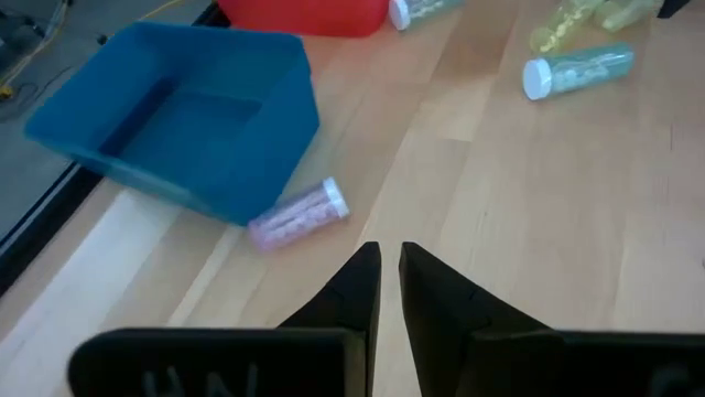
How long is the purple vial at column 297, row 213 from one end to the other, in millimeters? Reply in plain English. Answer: The estimated length of the purple vial at column 297, row 213 is 64mm.
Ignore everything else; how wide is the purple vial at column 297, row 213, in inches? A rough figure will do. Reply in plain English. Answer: A grasp on the purple vial at column 297, row 213 requires a jaw opening of about 1in.
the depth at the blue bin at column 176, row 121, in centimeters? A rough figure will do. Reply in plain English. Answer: From where the picture was taken, the blue bin at column 176, row 121 is about 32cm away.
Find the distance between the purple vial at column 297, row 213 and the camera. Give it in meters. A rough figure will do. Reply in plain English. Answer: The range from the camera to the purple vial at column 297, row 213 is 0.22m.
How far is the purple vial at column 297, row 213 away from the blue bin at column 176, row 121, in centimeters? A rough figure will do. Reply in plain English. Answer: A string stretched from the purple vial at column 297, row 213 to the blue bin at column 176, row 121 would measure 18cm.
